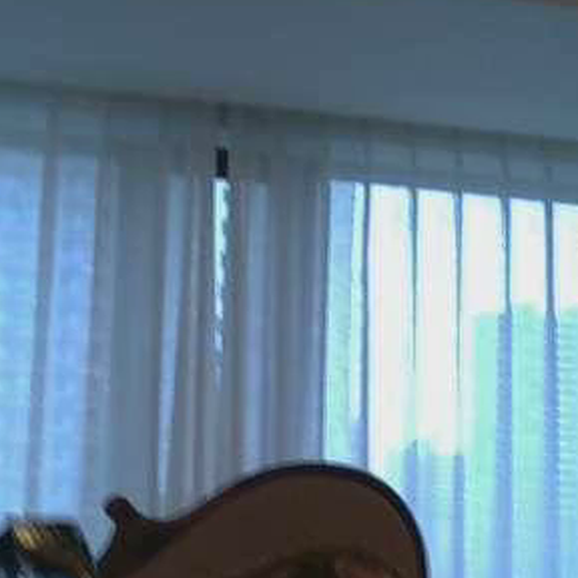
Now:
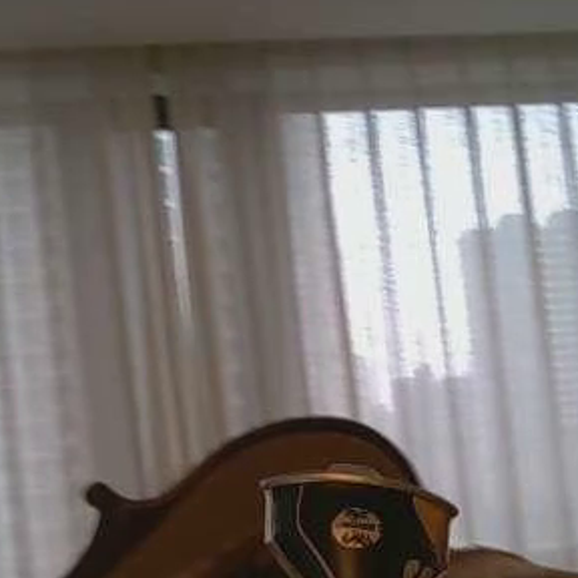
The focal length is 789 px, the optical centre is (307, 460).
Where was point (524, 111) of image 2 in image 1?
[558, 210]
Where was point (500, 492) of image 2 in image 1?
[493, 563]
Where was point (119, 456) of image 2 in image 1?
[136, 478]
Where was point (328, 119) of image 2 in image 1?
[375, 191]
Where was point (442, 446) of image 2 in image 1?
[443, 511]
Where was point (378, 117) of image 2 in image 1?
[422, 196]
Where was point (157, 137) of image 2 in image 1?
[215, 186]
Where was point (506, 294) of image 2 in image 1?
[521, 376]
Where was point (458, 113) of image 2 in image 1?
[496, 203]
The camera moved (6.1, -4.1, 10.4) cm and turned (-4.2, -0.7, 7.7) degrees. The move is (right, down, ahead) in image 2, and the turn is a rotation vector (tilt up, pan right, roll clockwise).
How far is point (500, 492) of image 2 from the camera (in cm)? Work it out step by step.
Same point in image 1: (493, 563)
Lens distortion: small
With the camera's turn undone = (493, 563) rotated by (4.2, 0.7, -7.7) degrees = (510, 479)
Shift in y = 479 - 492 = -13 px
Pixels from centre = 479 - 460 = 19 px
Depth = (focal length · move down - pixels from centre · move ahead) / shift = (789 · (-4.1) - 19 · 10.4) / (-13) = (-3234.9 - 197.6) / (-13) = -3432.5 / (-13) = 264.0 cm
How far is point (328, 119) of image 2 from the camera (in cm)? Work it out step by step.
Same point in image 1: (375, 191)
Lens distortion: small
With the camera's turn undone = (375, 191) rotated by (4.2, 0.7, -7.7) degrees = (345, 117)
Shift in x = 345 - 328 = 17 px
Pixels from centre = 345 - 307 = 38 px
Depth = (focal length · move right - pixels from centre · move ahead) / shift = (789 · 6.1 - 38 · 10.4) / 17 = (4812.9 - 395.2) / 17 = 4417.7 / 17 = 259.9 cm
